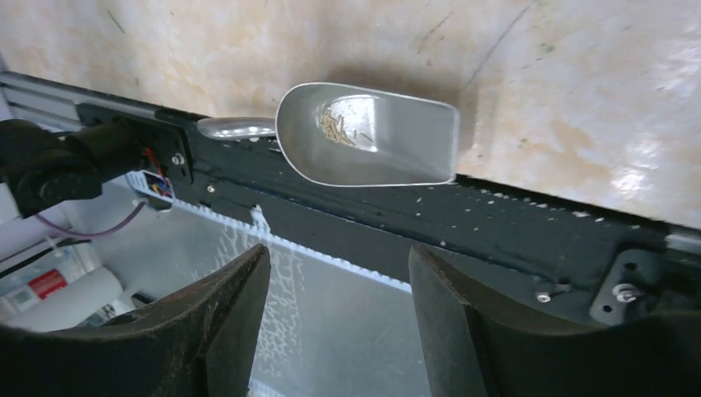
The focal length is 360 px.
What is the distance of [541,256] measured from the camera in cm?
26.8

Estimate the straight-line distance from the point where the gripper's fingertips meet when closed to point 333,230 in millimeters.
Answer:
206

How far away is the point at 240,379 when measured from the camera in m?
0.11

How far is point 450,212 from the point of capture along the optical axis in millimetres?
289

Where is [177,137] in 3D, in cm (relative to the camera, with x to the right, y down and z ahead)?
(-19.2, -7.0, 39.4)

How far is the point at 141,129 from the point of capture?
41.7 cm

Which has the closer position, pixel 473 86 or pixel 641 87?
pixel 641 87

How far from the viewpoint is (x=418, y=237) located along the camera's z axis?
315mm

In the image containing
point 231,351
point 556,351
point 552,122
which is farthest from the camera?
point 552,122

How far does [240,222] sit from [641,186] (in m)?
0.37

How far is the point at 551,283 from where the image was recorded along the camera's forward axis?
271 mm

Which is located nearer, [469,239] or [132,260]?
[469,239]

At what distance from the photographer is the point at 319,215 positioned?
1.158ft

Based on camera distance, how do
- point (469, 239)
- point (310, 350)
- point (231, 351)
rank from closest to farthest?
1. point (231, 351)
2. point (469, 239)
3. point (310, 350)

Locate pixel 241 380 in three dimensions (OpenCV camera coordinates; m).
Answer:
(-0.034, 0.056, 0.110)

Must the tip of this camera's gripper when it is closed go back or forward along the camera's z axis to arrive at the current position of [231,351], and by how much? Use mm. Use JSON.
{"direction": "back", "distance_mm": 49}

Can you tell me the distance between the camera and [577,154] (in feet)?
0.74

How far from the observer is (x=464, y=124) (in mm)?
252

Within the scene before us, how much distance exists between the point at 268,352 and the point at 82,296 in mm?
382

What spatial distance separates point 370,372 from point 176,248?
32.9 cm

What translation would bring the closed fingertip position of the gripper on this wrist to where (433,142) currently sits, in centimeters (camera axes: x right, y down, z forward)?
(6.5, -6.3, 11.3)

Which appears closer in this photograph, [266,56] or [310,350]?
[266,56]

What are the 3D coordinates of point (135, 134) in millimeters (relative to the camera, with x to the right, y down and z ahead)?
(-259, -80, 425)

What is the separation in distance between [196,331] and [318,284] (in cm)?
33.8

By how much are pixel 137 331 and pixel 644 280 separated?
293 mm

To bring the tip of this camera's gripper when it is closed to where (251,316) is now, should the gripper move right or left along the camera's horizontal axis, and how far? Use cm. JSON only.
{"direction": "left", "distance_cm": 2.9}

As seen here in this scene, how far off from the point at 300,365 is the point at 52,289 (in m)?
0.57
